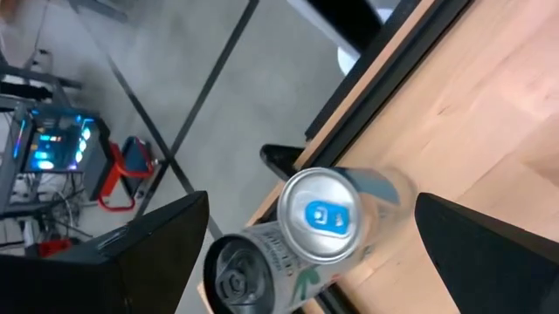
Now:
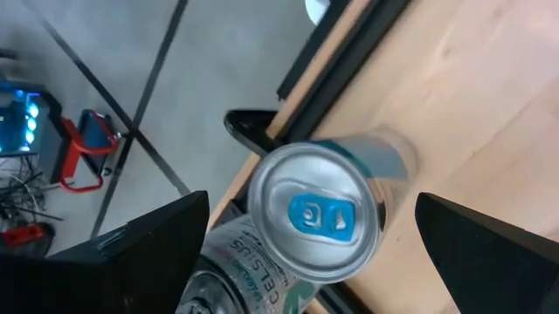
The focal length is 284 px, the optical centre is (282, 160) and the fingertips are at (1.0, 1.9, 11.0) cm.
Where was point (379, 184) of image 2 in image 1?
[366, 197]
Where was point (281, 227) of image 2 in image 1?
[299, 225]
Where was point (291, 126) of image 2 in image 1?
[313, 161]
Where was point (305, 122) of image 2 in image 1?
[325, 159]
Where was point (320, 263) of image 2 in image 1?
[324, 252]
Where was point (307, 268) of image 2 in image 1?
[314, 255]
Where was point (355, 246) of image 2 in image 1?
[349, 238]
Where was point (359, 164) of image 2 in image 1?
[354, 182]
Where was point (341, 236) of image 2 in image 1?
[339, 231]
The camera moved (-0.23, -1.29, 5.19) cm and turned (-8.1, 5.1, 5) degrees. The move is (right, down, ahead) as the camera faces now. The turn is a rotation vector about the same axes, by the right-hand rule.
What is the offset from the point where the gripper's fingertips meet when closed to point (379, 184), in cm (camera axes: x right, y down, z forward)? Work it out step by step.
Same point in image 1: (366, 197)
Lens distortion: small
Corrected for the turn = (366, 197) rotated by (8.1, -5.1, -5) degrees = (340, 150)
Shift in x = 340 - 379 = -39 px
Pixels from centre = 340 - 282 = 58 px
Depth = (focal length × move right - pixels from centre × move ahead) / shift = (284 × (-0.23) - 58 × 5.19) / (-39) = (-65.32 - 301.02) / (-39) = -366.34 / (-39) = 9.4 cm
Right of the camera = (x - centre x) × depth / focal length = (379 - 282) × 9.4 / 284 = 3.2 cm
Down from the camera = (y - centre y) × depth / focal length = (184 - 160) × 9.4 / 284 = 0.8 cm
Offset = (right, down, depth) - fingertips = (3.2, 0.8, 9.4) - (1.0, 1.9, 11.0) = (2.2, -1.1, -1.6) cm
Between the fingers? maybe
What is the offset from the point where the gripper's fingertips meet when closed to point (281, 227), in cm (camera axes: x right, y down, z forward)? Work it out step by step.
Same point in image 1: (299, 225)
Lens distortion: small
Corrected for the turn = (299, 225) rotated by (8.1, -5.1, -5) degrees = (277, 183)
Shift in y = 183 - 227 = -44 px
Pixels from centre = 183 - 160 = 23 px
Depth = (focal length × move down - pixels from centre × move ahead) / shift = (284 × (-1.29) - 23 × 5.19) / (-44) = (-366.36 - 119.37) / (-44) = -485.73 / (-44) = 11.0 cm
Right of the camera = (x - centre x) × depth / focal length = (281 - 282) × 11.0 / 284 = 0.0 cm
Down from the camera = (y - centre y) × depth / focal length = (227 - 160) × 11.0 / 284 = 2.6 cm
Offset = (right, down, depth) - fingertips = (0.0, 2.6, 11.0) - (1.0, 1.9, 11.0) = (-1.0, 0.7, 0.0) cm
Between the fingers? yes
